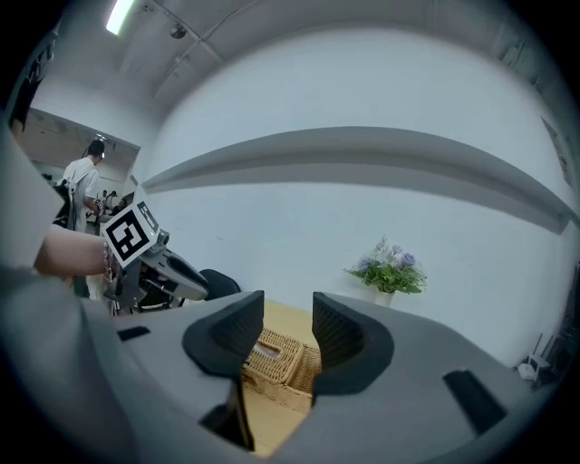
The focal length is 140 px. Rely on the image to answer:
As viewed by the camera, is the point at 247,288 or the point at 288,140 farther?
the point at 247,288

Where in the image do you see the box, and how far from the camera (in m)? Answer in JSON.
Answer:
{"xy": [276, 355], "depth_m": 0.260}

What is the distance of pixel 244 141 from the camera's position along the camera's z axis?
570 millimetres

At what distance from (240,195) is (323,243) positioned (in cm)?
53.4

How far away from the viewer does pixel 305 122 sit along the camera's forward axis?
1.471ft

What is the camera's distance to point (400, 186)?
0.451m

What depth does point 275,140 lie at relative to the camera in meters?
0.539

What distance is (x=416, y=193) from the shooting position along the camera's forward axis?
42.4 cm

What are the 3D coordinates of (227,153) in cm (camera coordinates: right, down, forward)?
(-36.8, -43.2, 69.2)

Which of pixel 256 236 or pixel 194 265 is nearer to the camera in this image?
pixel 256 236

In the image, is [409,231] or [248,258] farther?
[248,258]

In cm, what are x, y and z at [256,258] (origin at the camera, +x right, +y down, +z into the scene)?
(-17.7, 15.4, 67.5)

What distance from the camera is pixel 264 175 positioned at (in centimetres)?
69.9

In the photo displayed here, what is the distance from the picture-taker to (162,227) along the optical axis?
120.7 cm

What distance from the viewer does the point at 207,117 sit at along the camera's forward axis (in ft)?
2.557

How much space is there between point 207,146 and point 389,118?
0.928 m

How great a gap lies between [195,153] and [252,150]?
1.537 ft

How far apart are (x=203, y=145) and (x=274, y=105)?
1.727 feet
